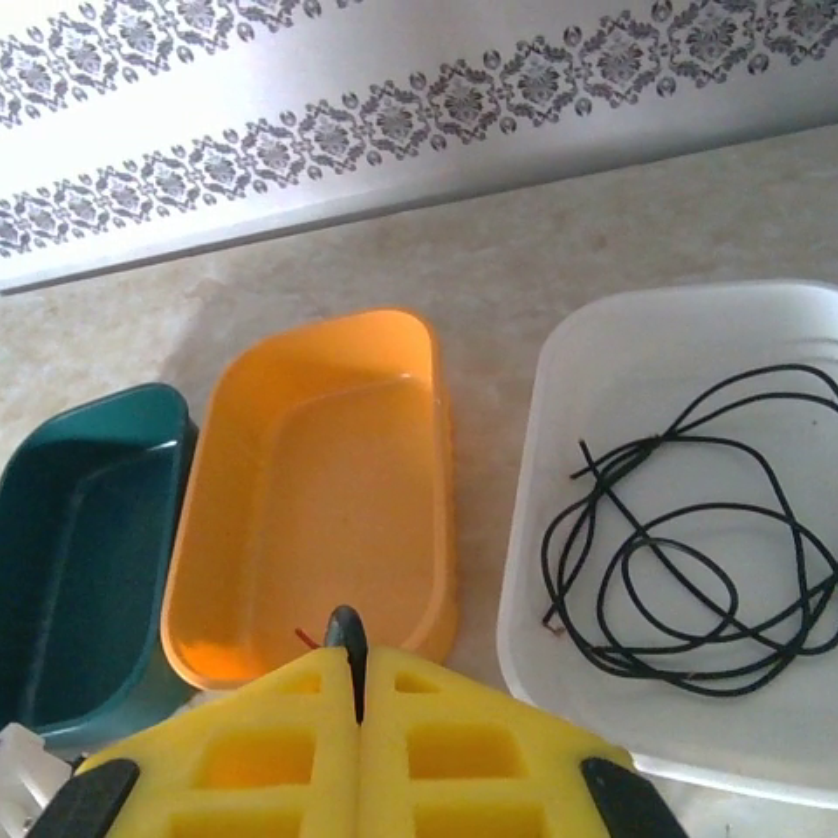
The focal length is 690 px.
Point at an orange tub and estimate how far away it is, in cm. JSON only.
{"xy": [320, 507], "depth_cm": 46.0}
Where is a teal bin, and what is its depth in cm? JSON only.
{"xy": [53, 646], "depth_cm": 48.0}
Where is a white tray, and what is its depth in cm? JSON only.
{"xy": [821, 741], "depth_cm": 28.5}
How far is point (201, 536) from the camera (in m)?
0.42
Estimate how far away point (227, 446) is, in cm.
46.8
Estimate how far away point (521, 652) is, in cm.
30.4
